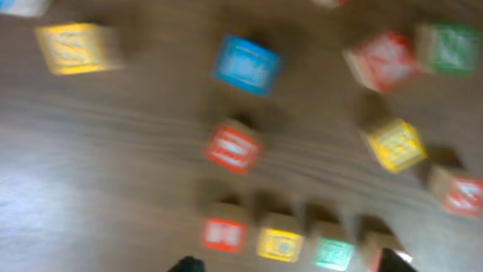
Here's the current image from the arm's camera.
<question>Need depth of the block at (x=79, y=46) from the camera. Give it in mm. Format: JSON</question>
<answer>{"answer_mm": 201}</answer>
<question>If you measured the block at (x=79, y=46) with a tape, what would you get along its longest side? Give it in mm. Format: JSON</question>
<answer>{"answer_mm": 59}</answer>
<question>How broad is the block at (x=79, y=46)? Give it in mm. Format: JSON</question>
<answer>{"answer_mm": 31}</answer>
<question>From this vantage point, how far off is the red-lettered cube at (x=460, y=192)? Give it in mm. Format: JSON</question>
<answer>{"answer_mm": 248}</answer>
